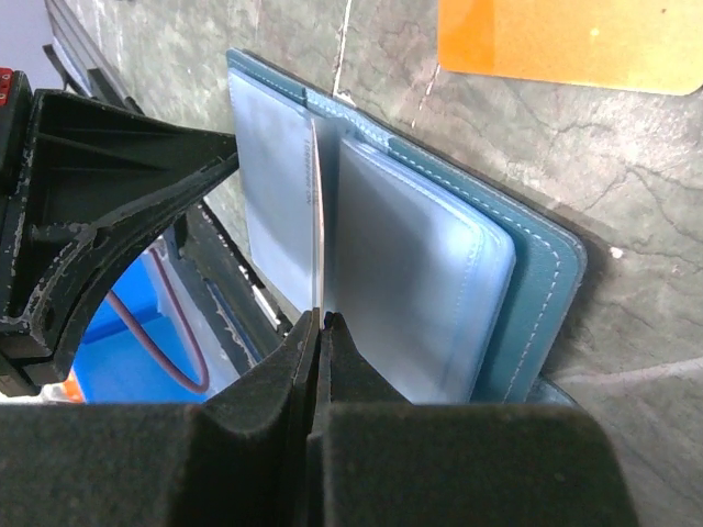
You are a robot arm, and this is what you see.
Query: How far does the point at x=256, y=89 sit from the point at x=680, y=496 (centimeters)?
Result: Close to 16.4 cm.
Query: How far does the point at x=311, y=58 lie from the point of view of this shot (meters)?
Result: Maybe 0.151 m.
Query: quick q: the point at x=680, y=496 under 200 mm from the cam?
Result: yes
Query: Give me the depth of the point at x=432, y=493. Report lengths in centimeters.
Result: It's 3.0 cm away.
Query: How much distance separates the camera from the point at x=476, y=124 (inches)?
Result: Around 4.2 in.
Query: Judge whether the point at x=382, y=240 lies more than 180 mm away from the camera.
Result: no
